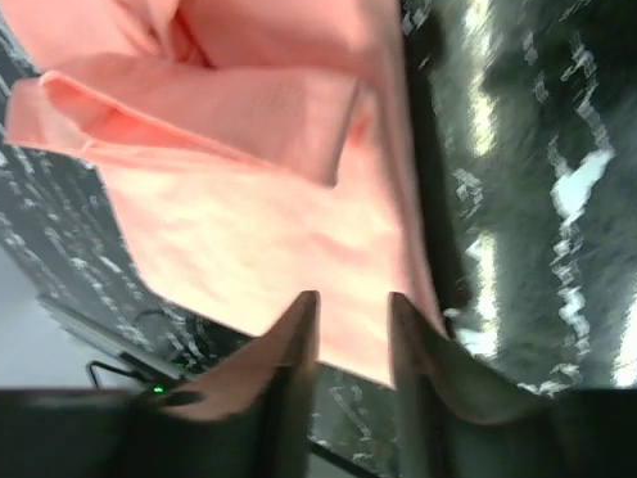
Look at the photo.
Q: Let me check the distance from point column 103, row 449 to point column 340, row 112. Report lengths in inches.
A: 5.0
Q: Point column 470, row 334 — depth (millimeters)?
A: 238
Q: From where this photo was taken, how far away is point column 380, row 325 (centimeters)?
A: 22.9
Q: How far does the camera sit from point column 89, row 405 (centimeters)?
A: 3.5
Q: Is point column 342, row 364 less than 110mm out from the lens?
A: No.
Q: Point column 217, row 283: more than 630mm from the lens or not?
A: No.
